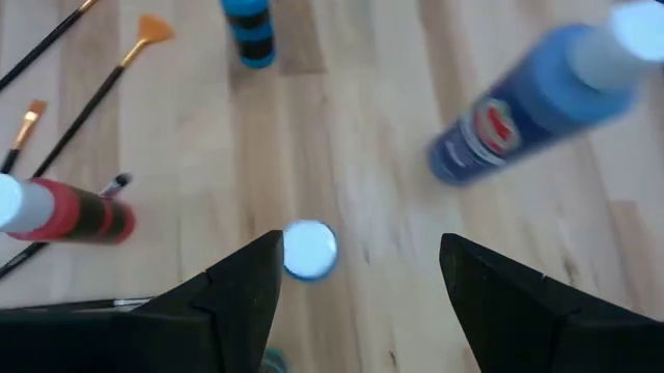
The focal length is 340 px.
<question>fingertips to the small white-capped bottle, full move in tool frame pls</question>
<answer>Left by 21 mm, then down by 27 mm, then forward by 43 mm</answer>
